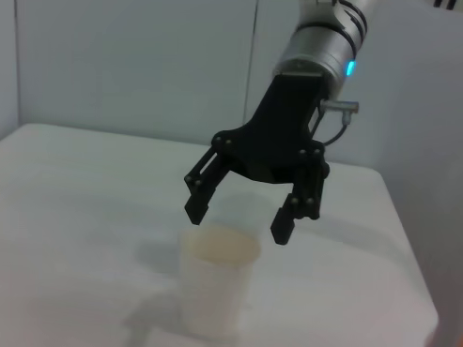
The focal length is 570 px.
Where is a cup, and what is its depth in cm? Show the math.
Pixel: (207, 295)
Endpoints: (220, 226), (220, 338)
Span in pixels = 338 − 226 = 112 px
Physical span ≈ 9.4 cm
Depth = focal length × physical span ÷ span in pixels = 570 × 9.4 ÷ 112 = 47.8 cm
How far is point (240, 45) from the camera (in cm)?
84.8
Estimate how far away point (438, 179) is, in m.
0.853
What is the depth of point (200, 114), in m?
0.898
